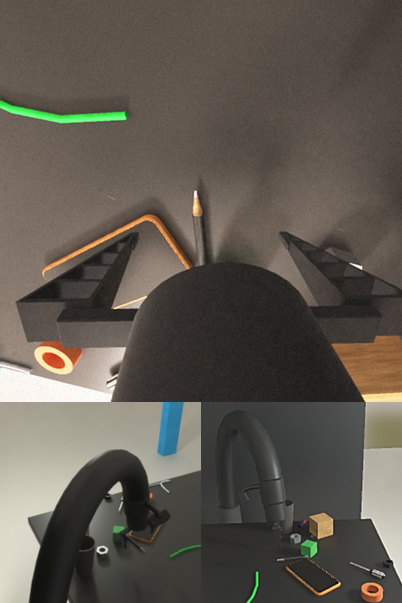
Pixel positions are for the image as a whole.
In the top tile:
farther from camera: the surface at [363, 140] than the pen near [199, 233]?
No
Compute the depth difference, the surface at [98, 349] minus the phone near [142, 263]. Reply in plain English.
Along the optical axis, the surface at [98, 349] is offset behind the phone near [142, 263] by 82 millimeters.
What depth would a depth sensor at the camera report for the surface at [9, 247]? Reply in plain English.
From where the picture was taken, the surface at [9, 247] is about 267 millimeters away.
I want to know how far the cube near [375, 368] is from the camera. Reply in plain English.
The cube near [375, 368] is at a depth of 192 millimeters.
